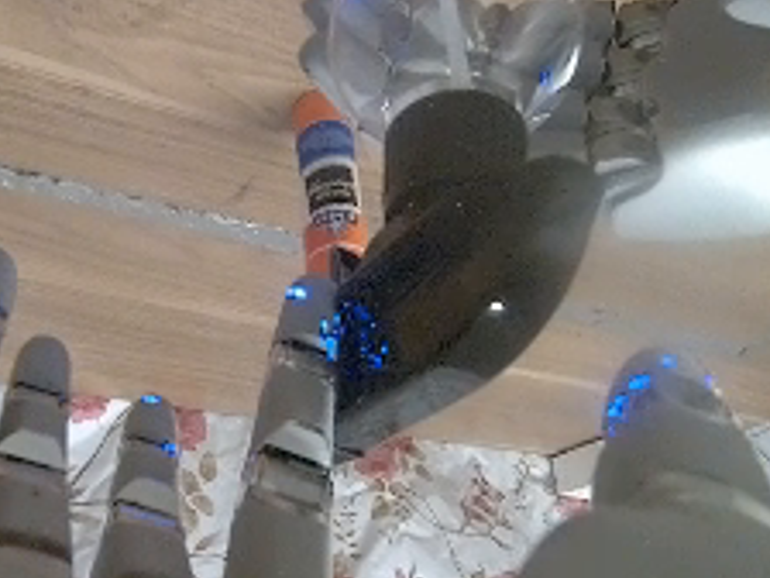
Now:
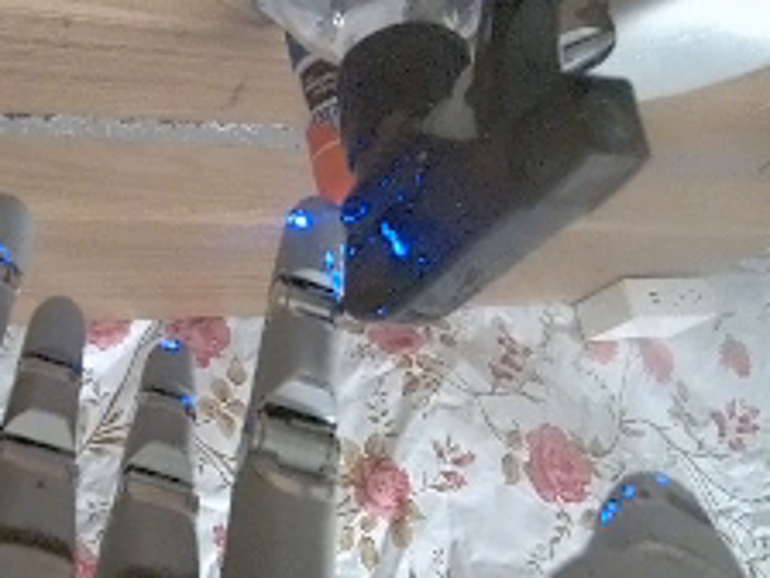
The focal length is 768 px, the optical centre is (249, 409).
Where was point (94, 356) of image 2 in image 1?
[71, 426]
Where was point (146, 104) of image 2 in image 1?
[153, 185]
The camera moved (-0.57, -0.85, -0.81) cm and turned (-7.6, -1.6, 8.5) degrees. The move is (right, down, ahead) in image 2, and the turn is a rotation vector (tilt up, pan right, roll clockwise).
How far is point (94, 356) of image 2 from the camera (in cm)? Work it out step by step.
Match in image 1: (71, 426)
Lens distortion: small
Without the rotation = (71, 426) rotated by (7.6, 1.6, -8.5) degrees = (90, 349)
Shift in y = 349 - 356 = -7 px, too small to triangulate
Depth by eye: about 65.8 cm
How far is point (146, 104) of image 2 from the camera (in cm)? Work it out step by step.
Match in image 1: (153, 185)
Lens distortion: small, but non-square pixels can throw off triangulation
Depth by eye: about 39.9 cm
